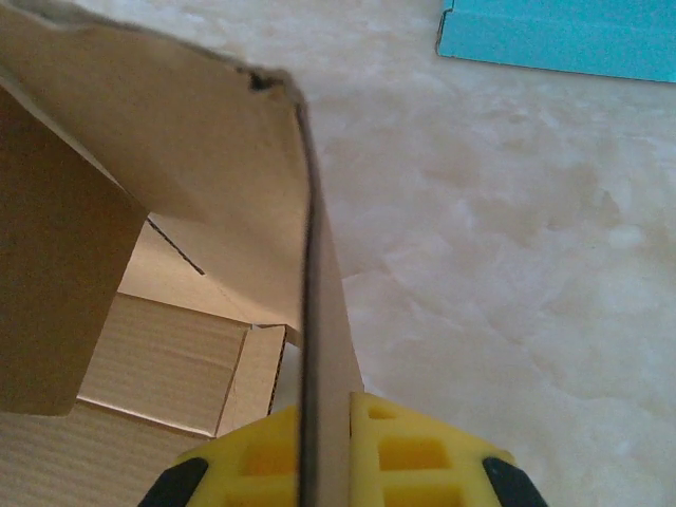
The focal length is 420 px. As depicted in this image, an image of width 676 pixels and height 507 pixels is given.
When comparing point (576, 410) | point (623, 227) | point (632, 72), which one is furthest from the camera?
point (632, 72)

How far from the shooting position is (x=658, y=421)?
0.561 ft

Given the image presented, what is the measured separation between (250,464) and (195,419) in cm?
12.2

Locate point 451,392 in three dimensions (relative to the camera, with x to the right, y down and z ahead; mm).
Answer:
(49, 58, 179)

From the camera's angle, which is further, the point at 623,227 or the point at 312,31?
the point at 312,31

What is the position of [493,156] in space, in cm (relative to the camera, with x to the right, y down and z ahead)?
(8.6, -5.6, 22.8)

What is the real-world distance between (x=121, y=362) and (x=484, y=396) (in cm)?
16.1

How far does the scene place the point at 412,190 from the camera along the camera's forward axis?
0.725 feet

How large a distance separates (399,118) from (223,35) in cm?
13.6

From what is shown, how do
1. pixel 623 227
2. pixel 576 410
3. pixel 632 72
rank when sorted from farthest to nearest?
pixel 632 72
pixel 623 227
pixel 576 410

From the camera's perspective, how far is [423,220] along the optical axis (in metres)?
0.213

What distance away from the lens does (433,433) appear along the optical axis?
0.072 metres

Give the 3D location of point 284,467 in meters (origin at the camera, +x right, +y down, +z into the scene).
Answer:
(-0.009, 0.036, 0.071)

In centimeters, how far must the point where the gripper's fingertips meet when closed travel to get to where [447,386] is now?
10.1

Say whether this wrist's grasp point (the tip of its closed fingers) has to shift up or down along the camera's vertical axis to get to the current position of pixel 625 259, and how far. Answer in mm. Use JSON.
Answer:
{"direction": "up", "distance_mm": 35}

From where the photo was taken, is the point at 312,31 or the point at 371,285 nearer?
the point at 371,285

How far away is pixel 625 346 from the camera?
0.184 meters

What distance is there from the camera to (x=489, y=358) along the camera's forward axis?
0.184 meters

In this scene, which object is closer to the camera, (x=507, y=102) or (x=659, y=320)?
(x=659, y=320)

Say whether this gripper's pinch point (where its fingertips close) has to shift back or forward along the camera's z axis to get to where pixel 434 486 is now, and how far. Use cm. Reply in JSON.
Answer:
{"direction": "back", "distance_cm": 3.5}

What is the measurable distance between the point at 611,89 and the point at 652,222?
9.0 cm

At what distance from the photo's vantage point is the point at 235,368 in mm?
183

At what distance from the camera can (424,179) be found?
0.223 m

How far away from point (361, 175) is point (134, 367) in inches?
5.74

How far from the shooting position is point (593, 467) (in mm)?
165

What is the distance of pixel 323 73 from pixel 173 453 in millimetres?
223

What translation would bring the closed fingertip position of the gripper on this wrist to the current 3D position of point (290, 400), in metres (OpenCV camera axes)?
(-0.021, 0.027, 0.087)
